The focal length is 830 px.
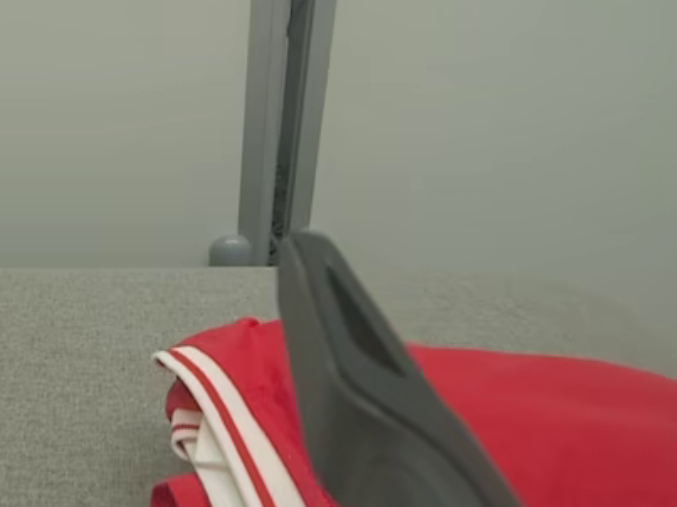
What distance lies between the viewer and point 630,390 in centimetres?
32.0

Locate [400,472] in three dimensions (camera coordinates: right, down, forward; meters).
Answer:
(0.005, 0.020, 0.082)

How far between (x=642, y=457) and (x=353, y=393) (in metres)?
0.215

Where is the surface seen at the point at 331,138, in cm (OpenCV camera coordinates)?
(-0.8, -10.4, 76.6)

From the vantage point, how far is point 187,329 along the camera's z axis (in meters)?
0.401

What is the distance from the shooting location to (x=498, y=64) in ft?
2.525

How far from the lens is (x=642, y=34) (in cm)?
78.6

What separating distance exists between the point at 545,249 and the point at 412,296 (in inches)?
17.59

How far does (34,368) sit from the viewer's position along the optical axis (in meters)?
0.360

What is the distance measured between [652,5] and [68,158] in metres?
0.512

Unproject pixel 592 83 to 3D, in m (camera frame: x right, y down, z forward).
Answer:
(0.212, -0.151, 0.798)

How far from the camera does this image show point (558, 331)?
434mm

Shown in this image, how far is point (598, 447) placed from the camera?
0.923 feet

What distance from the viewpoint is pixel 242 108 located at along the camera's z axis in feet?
2.408

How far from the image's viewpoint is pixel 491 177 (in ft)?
2.700

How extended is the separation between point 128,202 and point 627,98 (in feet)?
1.471

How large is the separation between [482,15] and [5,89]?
0.410 metres
